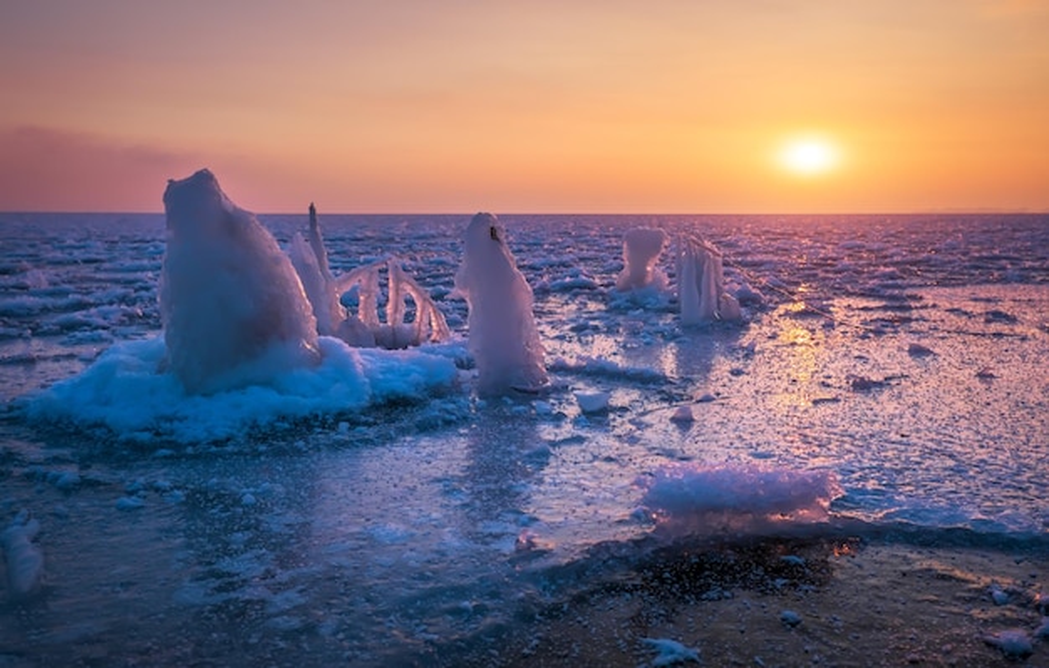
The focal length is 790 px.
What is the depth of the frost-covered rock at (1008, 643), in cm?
302.0
